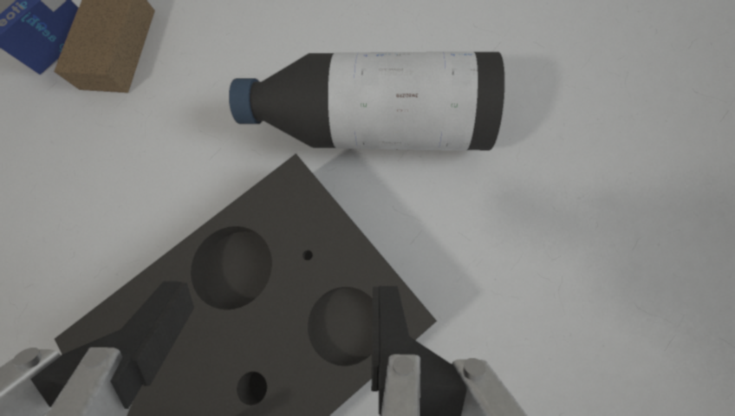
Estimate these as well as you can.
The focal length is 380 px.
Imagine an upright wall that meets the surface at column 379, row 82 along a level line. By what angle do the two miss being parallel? 79 degrees
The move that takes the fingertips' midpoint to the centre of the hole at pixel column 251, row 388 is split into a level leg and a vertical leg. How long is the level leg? 6.0 cm
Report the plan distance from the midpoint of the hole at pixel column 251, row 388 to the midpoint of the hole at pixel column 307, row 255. 7.4 cm
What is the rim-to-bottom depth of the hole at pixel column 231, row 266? 1.5 cm
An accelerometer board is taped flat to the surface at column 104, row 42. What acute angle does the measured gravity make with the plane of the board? 90 degrees
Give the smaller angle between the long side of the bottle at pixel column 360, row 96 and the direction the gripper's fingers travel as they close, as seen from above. 2 degrees
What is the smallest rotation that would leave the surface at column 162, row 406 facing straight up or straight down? 0 degrees
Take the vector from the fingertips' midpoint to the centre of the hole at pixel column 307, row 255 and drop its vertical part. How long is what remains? 3.4 cm
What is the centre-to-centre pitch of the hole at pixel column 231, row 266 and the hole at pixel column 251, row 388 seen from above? 6.6 cm
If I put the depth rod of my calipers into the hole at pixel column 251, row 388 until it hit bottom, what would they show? 1.7 cm
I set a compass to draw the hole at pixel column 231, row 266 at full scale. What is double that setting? 4.8 cm
